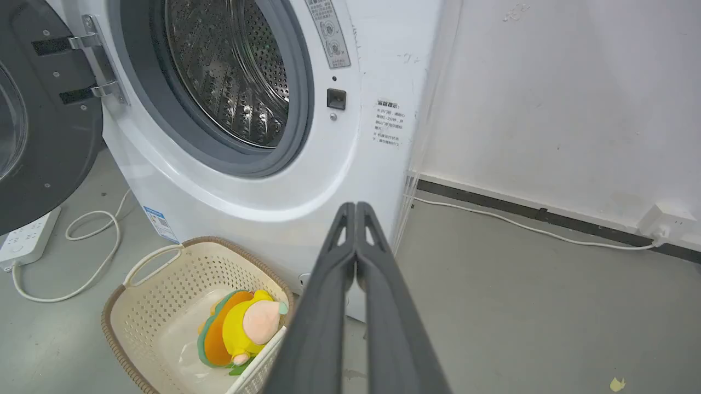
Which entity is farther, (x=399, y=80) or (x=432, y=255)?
(x=432, y=255)

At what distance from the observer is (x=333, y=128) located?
0.331 meters

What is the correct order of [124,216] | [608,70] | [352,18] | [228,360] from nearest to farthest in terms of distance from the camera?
1. [352,18]
2. [228,360]
3. [608,70]
4. [124,216]

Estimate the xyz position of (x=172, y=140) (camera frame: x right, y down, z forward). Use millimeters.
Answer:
(-316, -98, 478)

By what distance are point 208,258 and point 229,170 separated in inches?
9.47

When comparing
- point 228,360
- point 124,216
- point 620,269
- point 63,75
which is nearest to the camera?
point 63,75

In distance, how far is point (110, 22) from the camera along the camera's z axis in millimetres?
367

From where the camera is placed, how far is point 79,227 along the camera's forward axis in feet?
2.522

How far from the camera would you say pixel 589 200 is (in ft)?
2.428

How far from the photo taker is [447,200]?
2.972 ft

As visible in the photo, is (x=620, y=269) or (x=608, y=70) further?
(x=620, y=269)

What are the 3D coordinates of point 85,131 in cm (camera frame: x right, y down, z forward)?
(-43.7, -10.6, 43.2)

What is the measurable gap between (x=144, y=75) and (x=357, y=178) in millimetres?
395

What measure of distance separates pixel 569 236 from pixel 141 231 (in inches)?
49.60

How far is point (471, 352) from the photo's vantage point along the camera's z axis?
54.7cm

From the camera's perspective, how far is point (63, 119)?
40.4 cm

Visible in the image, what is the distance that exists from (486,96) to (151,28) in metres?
0.733

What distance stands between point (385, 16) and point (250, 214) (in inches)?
15.24

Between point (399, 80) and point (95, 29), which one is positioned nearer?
point (399, 80)

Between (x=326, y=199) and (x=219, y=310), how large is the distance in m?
0.336

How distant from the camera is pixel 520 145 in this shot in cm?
73.3

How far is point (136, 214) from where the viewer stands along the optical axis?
818 mm

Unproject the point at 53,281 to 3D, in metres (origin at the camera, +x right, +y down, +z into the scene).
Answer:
(-0.734, 0.217, 0.634)
